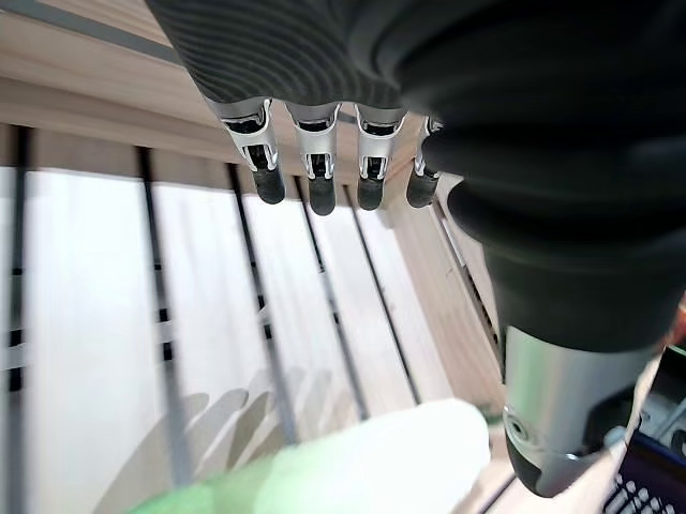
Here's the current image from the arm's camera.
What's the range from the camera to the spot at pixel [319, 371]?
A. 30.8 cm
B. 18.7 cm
A

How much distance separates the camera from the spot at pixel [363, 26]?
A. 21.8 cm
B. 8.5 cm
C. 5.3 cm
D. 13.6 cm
C

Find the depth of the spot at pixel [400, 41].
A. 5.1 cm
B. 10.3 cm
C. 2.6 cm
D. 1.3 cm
A

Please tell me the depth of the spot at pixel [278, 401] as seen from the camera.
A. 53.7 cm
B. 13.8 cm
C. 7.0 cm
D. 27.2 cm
D

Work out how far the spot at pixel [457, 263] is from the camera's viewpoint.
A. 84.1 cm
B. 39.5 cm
B

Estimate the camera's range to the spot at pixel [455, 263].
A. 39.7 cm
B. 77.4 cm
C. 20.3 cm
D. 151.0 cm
A

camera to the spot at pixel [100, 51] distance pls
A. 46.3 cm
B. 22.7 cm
B

